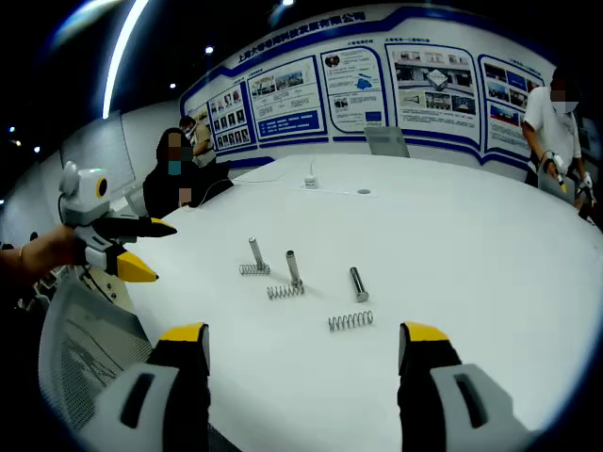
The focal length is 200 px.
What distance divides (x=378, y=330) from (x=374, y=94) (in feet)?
7.443

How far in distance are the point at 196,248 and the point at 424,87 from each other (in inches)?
90.02

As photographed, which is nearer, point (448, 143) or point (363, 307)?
point (363, 307)

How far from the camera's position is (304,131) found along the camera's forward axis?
2390mm

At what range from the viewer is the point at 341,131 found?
213.6cm

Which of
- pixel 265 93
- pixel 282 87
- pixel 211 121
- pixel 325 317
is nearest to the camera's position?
pixel 325 317

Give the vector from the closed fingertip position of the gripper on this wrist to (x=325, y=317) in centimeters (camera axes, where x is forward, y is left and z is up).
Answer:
(10.2, -2.1, -4.3)

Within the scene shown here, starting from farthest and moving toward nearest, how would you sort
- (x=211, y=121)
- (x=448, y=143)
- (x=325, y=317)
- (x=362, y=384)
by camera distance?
(x=211, y=121), (x=448, y=143), (x=325, y=317), (x=362, y=384)

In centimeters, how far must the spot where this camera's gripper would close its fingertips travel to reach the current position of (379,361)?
11.0

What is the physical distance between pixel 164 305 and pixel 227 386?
19.9 centimetres

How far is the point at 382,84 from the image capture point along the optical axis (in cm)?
154.2

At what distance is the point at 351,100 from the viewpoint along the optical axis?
1.832 metres

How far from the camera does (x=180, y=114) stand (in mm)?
3508

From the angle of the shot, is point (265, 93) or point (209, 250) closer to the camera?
point (209, 250)

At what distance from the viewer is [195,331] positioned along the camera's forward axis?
8.9 cm

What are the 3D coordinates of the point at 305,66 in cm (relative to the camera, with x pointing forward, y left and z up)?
(180.7, -1.1, 205.2)

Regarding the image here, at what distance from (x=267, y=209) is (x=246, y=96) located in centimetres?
293.6

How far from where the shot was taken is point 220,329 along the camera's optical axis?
22.5 cm

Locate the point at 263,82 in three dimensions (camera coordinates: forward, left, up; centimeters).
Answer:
(219.7, 59.5, 215.6)

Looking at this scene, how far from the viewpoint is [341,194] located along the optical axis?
558mm

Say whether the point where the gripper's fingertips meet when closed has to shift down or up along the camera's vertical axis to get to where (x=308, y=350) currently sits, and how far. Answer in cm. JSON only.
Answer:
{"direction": "down", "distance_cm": 6.8}

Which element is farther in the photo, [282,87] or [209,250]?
[282,87]

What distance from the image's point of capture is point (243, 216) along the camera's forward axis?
20.83 inches

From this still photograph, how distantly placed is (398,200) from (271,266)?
0.368 m

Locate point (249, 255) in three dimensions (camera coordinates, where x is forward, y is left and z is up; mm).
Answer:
(364, 105, -44)

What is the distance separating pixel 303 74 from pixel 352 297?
8.627ft

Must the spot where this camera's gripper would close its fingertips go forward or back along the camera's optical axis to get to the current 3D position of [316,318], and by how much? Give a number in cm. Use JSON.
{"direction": "forward", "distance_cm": 10.3}
